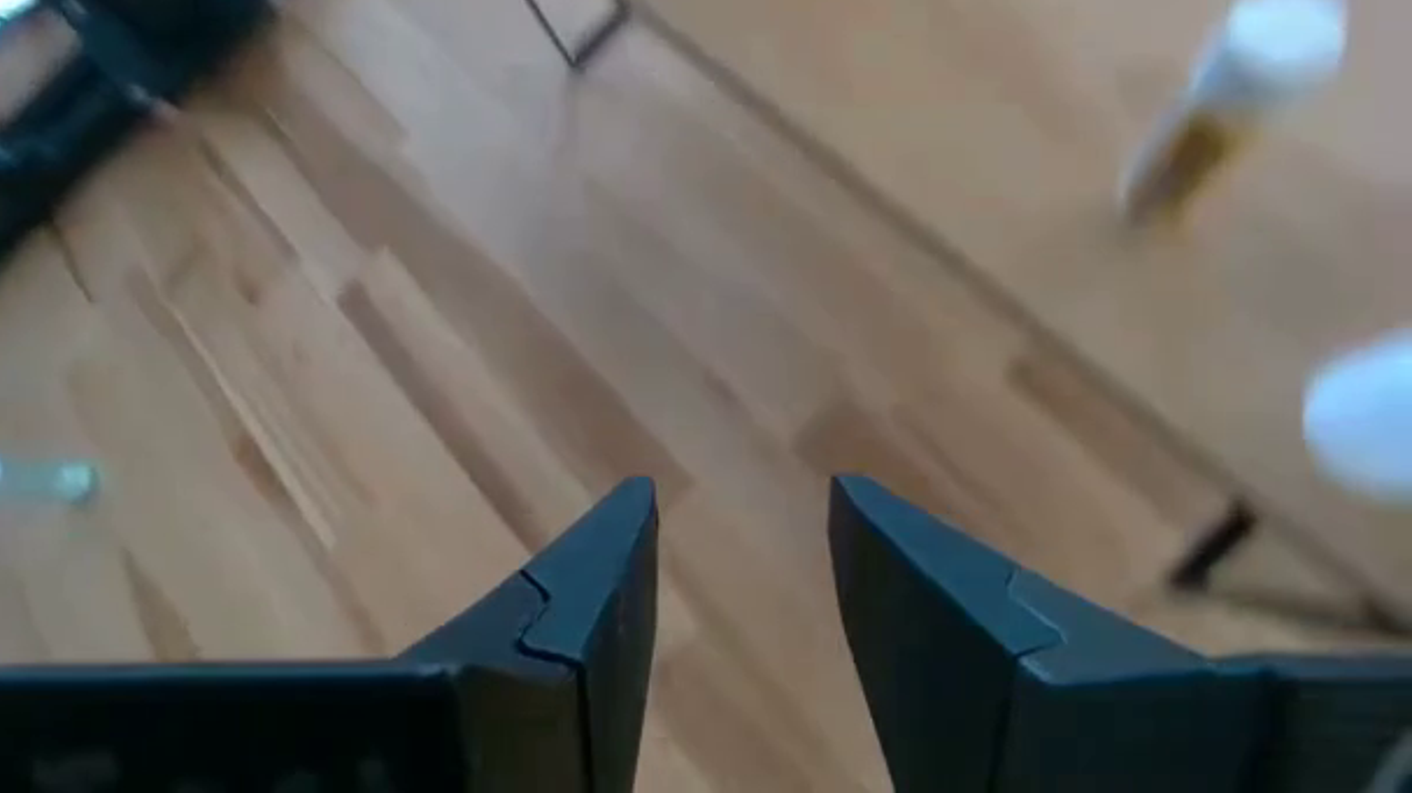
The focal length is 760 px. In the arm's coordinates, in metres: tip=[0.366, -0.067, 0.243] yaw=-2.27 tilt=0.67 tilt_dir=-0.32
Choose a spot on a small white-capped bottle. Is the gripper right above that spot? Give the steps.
Small white-capped bottle: pixel (1275, 49)
Going straight down, the gripper lands at: (867, 553)
Gap right in the picture ≈ 0.090 m
Gap up in the picture ≈ 0.081 m
Picture right, in the arm's axes = (cos(yaw), sin(yaw)) = (cos(-2.27), sin(-2.27)) = (-0.644, -0.765)
Picture up, in the arm's axes = (-sin(yaw), cos(yaw)) = (0.765, -0.644)
Move = gap right × picture right + gap up × picture up = 0.090 × (-0.644, -0.765) + 0.081 × (0.765, -0.644) = (0.004, -0.121) m
Goal = tip + move = (0.366, -0.067) + (0.004, -0.121) = (0.370, -0.188) m
Length of the move = √(0.004² + (-0.121)²) = 0.121 m
Lined up (within 0.02 m)? 0.121 ≥ 0.02, so no
